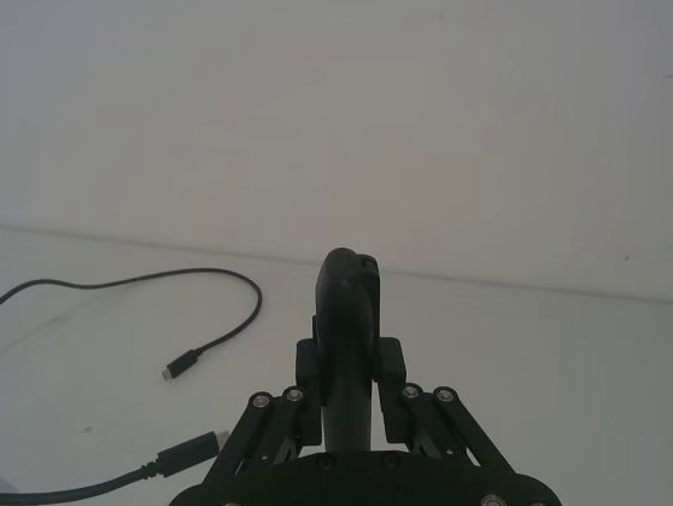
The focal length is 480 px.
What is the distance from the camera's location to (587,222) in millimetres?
532

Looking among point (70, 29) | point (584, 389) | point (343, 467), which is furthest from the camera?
point (70, 29)

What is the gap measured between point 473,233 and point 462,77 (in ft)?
0.583

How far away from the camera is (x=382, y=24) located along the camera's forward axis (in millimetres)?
474

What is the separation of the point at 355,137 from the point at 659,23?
0.985ft

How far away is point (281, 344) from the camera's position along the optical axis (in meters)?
0.428

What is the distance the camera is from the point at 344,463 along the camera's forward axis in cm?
11.1

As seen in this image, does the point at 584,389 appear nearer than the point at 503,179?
Yes

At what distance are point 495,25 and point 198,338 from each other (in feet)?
1.341

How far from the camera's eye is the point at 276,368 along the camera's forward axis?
15.66 inches

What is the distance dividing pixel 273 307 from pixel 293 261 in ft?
0.333

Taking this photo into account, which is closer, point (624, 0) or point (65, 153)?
point (624, 0)

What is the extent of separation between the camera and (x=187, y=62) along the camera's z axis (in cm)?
51.8

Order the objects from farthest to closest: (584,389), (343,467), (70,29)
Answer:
1. (70,29)
2. (584,389)
3. (343,467)

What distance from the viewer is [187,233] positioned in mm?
618

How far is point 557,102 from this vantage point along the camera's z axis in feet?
1.578

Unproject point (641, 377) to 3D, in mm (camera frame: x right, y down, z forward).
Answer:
(265, 109, 412)

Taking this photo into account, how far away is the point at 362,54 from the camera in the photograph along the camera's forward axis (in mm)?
490

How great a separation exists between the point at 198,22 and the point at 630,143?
1.518 feet

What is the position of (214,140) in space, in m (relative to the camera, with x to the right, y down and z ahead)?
(-0.144, -0.132, 0.557)

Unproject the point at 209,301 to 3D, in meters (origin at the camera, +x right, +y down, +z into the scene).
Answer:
(-0.131, 0.050, 0.484)

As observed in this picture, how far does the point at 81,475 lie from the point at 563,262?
0.522m

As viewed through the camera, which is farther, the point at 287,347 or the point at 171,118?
the point at 171,118
